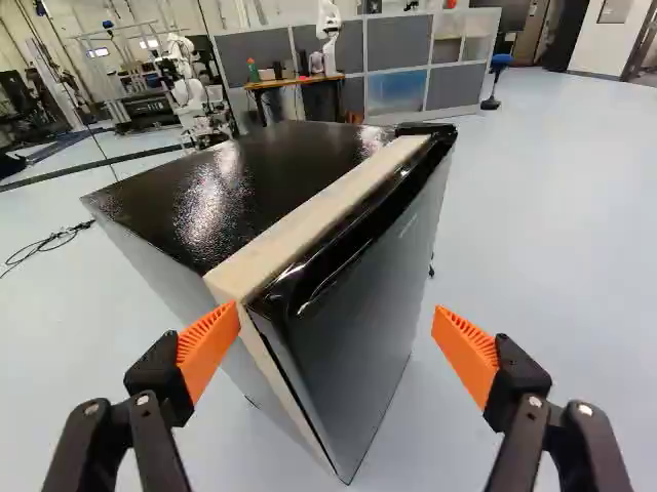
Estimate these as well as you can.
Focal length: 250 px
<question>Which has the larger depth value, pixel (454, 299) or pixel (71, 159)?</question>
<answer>pixel (71, 159)</answer>
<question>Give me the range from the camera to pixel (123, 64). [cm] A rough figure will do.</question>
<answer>490 cm</answer>
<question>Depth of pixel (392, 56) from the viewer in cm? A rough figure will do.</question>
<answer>299 cm</answer>
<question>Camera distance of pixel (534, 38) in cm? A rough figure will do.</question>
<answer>584 cm</answer>
